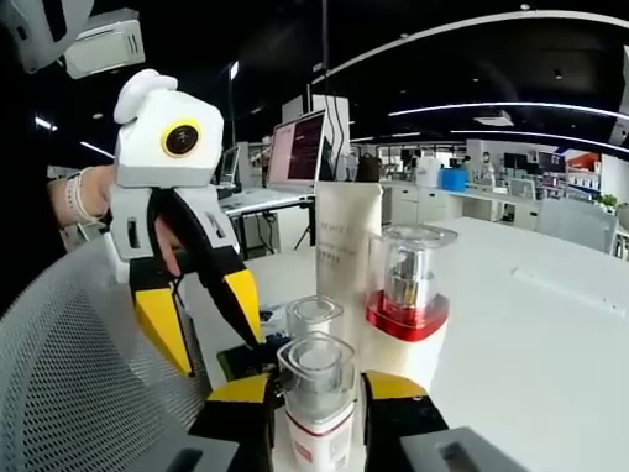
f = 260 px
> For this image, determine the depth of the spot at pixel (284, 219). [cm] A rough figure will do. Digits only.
220
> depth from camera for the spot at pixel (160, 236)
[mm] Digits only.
194
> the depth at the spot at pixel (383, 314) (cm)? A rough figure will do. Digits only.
12
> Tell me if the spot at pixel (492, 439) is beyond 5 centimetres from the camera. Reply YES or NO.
YES.
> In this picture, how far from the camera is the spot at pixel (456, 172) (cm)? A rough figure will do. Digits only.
249
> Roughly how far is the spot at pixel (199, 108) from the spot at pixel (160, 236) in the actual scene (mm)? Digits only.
111
